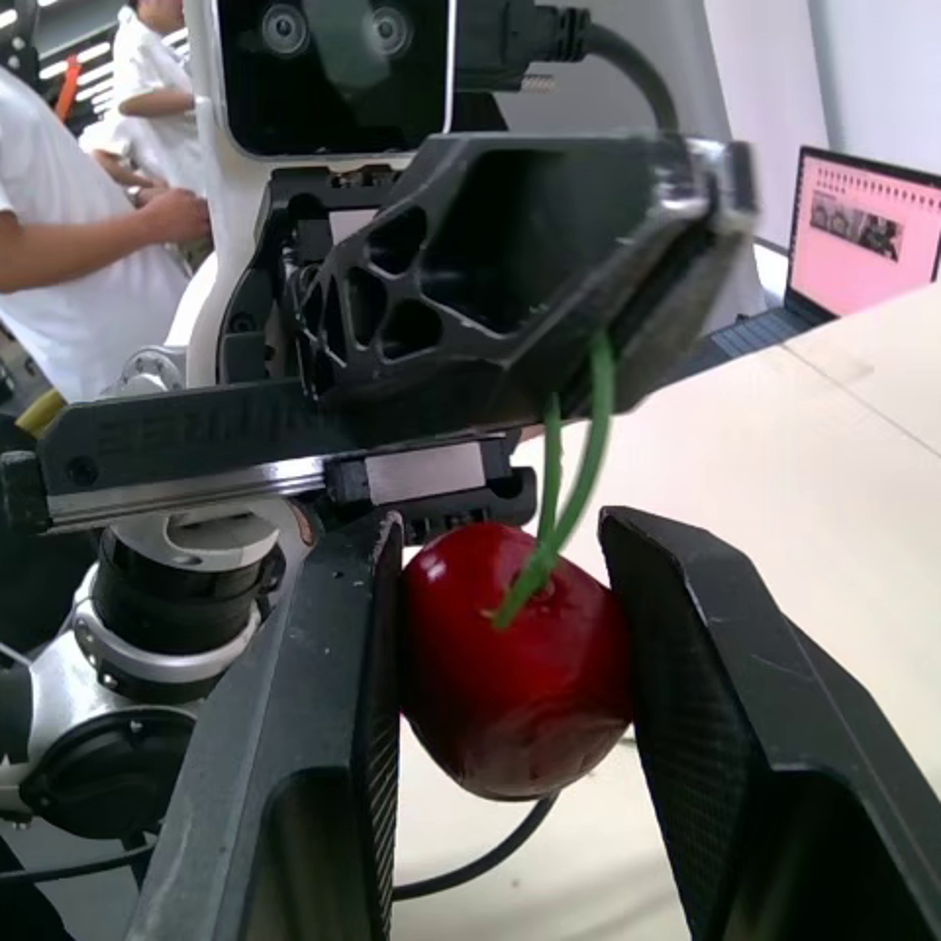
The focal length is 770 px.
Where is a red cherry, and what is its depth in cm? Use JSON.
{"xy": [520, 706], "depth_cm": 7.7}
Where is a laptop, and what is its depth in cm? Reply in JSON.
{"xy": [869, 220], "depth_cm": 85.7}
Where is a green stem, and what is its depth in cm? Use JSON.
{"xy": [538, 573], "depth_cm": 8.2}
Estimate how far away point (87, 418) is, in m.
0.108
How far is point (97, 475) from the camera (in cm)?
10.7
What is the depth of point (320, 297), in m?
0.095
